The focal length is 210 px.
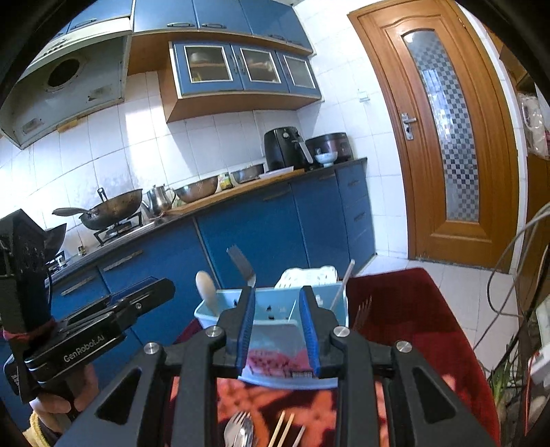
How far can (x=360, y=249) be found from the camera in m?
1.435

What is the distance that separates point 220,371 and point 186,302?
71.5 centimetres

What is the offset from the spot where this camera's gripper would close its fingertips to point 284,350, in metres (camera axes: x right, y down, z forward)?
(0.009, 0.091, 0.091)

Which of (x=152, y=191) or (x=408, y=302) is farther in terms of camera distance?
(x=152, y=191)

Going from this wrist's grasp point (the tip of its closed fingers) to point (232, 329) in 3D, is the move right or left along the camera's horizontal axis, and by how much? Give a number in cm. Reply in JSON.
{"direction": "left", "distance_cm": 1.9}

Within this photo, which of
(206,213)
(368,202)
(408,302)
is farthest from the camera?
(368,202)

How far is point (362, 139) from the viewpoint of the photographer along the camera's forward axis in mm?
1310

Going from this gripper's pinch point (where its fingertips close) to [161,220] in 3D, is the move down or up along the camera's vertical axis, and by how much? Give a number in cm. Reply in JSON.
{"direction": "up", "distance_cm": 9.9}

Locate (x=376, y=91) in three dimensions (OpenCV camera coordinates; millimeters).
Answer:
(683, -996, 1044)

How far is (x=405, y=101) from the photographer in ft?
3.066

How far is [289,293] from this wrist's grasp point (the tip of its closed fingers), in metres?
0.141

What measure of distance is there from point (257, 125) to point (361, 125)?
2.454 feet

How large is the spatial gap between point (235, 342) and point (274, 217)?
846 millimetres

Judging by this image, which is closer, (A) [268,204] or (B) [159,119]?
(A) [268,204]

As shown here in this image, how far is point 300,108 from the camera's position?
154.8 centimetres

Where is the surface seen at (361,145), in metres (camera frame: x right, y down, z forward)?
(0.623, -0.683, 1.335)

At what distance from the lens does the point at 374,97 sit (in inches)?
42.58

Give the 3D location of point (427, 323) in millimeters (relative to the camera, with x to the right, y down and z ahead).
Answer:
(259, 143, 270)

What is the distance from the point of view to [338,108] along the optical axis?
1317 mm

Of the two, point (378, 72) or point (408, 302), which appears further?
point (378, 72)

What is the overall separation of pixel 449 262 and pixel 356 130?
3.833ft

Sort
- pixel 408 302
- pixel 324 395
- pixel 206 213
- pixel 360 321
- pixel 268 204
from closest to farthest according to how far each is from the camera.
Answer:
pixel 360 321
pixel 324 395
pixel 408 302
pixel 206 213
pixel 268 204

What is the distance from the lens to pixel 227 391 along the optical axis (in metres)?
0.260

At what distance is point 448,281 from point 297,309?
51.44 inches

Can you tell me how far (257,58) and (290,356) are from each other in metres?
1.474

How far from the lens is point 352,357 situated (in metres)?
0.065

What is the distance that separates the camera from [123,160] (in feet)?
2.837
